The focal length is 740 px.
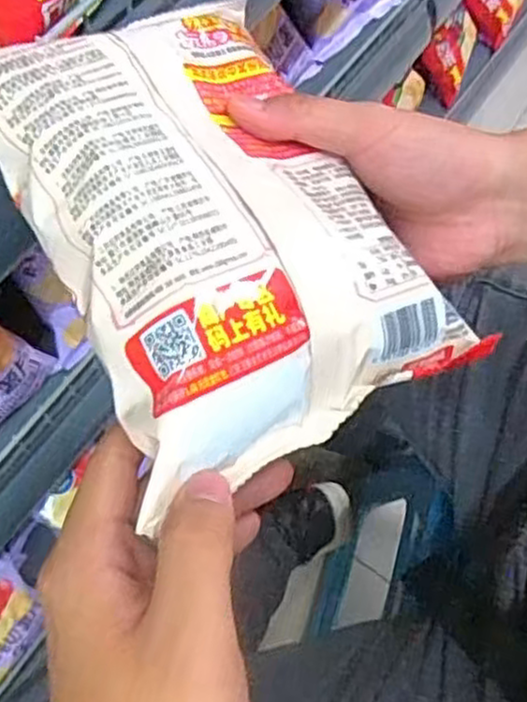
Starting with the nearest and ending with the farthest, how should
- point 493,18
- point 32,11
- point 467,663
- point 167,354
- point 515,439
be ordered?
point 167,354
point 32,11
point 467,663
point 515,439
point 493,18

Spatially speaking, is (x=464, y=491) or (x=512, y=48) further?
(x=512, y=48)

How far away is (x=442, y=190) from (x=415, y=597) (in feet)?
1.032

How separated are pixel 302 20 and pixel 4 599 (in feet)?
2.197

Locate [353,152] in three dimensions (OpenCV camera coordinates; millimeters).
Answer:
(37, -82, 303)

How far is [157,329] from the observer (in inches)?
9.40

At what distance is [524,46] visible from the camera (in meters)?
1.233

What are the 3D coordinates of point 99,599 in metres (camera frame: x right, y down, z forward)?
(-0.049, 0.073, 0.224)

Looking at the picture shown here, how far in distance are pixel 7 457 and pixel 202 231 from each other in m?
0.396

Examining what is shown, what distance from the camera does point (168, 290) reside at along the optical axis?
0.791ft

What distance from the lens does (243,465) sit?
25.8 cm

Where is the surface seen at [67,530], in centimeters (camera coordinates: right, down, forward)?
(-6.3, 5.8, 24.1)

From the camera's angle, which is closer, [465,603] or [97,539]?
[97,539]

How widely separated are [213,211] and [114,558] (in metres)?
0.120

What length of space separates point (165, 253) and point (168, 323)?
0.080ft

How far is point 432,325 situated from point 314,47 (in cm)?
54.8

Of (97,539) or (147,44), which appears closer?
(97,539)

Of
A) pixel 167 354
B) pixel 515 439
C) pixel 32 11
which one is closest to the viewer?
pixel 167 354

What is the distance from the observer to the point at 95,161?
256 millimetres

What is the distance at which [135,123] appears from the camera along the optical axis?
26.7 cm

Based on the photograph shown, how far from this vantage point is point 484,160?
30.9 centimetres

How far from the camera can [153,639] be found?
206mm

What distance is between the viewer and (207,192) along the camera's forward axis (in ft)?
0.855
